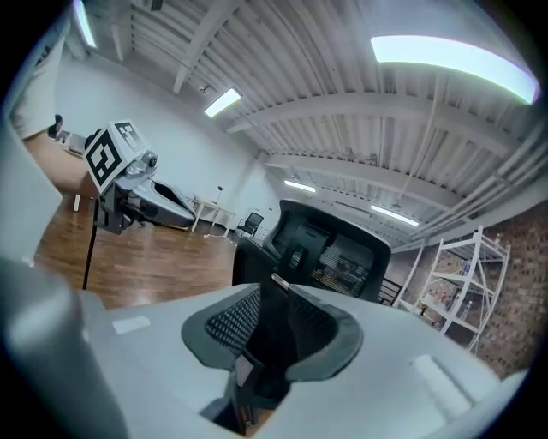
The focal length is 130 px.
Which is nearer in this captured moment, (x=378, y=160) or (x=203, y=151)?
(x=378, y=160)

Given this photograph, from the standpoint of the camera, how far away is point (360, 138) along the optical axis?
6.040ft

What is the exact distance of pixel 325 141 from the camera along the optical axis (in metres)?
2.42

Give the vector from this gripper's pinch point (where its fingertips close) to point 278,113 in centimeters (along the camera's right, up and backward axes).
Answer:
(7.1, 187.5, -177.8)

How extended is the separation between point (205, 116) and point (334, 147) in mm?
3317

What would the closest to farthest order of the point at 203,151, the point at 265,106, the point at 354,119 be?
the point at 354,119, the point at 265,106, the point at 203,151

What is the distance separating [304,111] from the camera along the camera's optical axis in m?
1.57

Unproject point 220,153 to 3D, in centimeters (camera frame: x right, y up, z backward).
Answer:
(-156.8, 188.7, -333.0)

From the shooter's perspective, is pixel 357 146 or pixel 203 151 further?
pixel 203 151

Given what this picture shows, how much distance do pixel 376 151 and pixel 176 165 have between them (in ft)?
14.63

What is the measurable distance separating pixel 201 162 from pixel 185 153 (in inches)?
19.34

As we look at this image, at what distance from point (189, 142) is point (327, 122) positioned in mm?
3220

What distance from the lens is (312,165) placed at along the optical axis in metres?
3.15

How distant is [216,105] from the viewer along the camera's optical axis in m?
1.69

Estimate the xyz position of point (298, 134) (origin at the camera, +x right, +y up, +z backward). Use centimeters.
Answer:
(53.3, 192.6, -262.3)

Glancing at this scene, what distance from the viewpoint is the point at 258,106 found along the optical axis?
2.19m

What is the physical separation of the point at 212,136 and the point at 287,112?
2.32 metres

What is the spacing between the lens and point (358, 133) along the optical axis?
5.806ft

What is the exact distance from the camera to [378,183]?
2.23 metres

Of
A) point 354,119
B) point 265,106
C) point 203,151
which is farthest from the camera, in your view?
point 203,151

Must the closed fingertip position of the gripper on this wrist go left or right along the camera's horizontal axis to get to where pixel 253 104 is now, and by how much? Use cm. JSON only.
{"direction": "left", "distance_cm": 45.1}

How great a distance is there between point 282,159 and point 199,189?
2637 mm

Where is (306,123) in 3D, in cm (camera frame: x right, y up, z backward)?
(61.2, 188.4, -217.5)

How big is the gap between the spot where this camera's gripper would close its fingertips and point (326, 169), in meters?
3.32

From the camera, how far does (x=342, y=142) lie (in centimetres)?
219.3

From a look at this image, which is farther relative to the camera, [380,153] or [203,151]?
[203,151]
